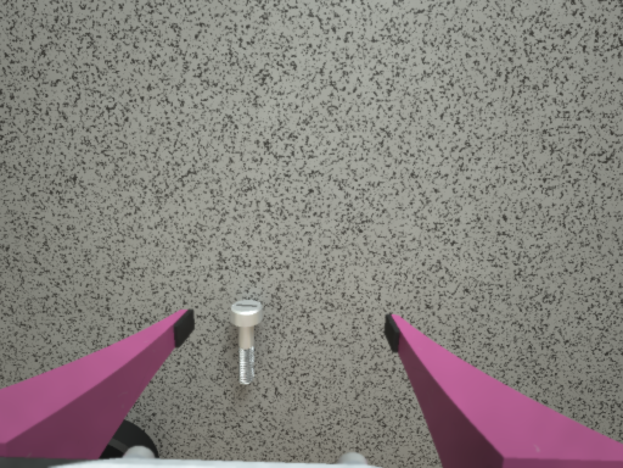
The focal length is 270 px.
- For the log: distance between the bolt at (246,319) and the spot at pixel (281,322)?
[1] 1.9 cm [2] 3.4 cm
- [2] 3.4 cm
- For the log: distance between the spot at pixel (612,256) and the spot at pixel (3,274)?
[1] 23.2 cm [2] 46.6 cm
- [2] 46.6 cm
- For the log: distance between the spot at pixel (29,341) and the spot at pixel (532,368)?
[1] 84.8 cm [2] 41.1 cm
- [2] 41.1 cm
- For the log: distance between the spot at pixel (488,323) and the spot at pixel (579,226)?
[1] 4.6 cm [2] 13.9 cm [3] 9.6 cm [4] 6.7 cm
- [3] 9.6 cm
